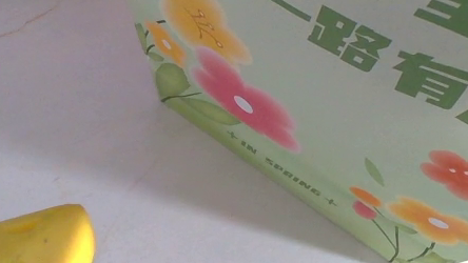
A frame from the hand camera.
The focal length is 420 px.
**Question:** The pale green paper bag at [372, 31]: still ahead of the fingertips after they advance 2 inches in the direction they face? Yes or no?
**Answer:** no

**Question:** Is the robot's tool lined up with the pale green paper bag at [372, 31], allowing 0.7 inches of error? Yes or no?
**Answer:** no

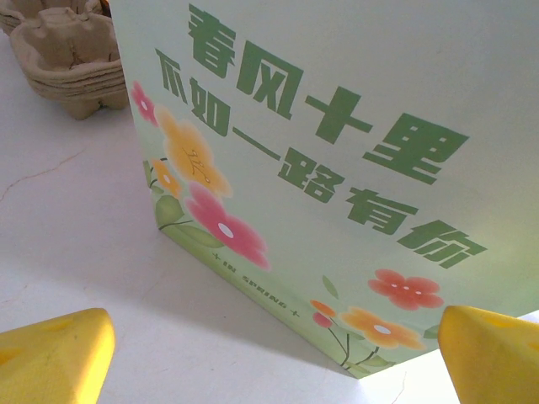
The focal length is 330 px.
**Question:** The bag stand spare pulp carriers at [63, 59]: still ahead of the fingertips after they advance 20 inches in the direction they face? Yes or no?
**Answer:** no

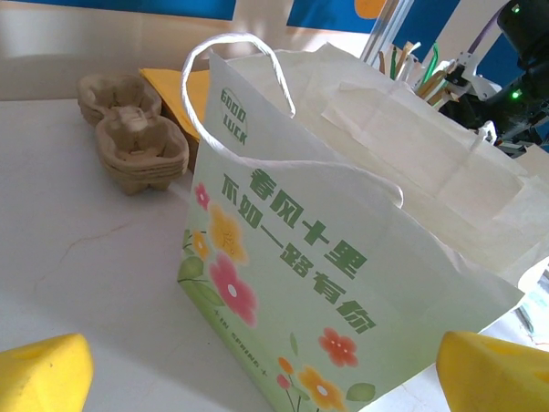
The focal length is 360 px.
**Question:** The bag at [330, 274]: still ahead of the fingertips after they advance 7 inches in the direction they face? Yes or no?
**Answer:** no

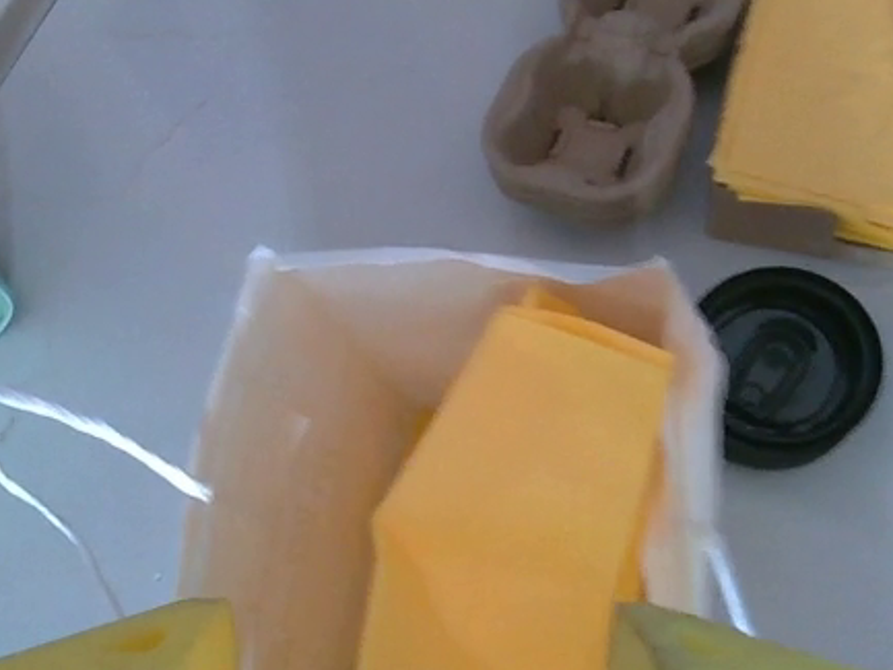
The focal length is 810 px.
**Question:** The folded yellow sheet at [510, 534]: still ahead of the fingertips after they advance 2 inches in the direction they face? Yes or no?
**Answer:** yes

